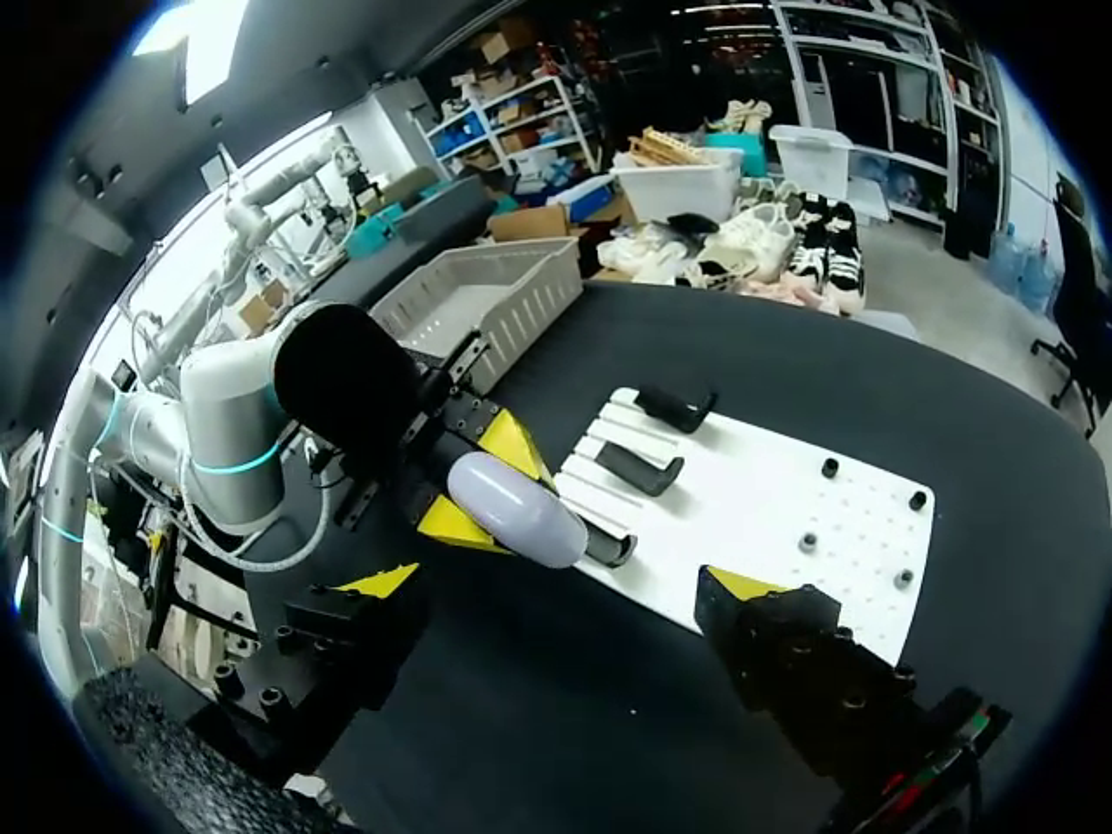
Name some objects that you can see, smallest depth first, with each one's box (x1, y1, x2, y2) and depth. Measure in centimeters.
white pegboard: [556, 389, 935, 665]; 23.1 cm
gray plastic crate: [370, 238, 582, 394]; 38.1 cm
black and white sneaker: [822, 203, 865, 316]; 56.8 cm
black and white sneaker: [782, 222, 829, 292]; 63.2 cm
black and white sneaker: [792, 193, 831, 233]; 74.2 cm
white plastic bin: [612, 151, 740, 222]; 86.1 cm
cardboard box: [488, 205, 572, 243]; 138.5 cm
cardboard box: [500, 127, 540, 153]; 289.8 cm
cardboard box: [462, 149, 499, 170]; 342.5 cm

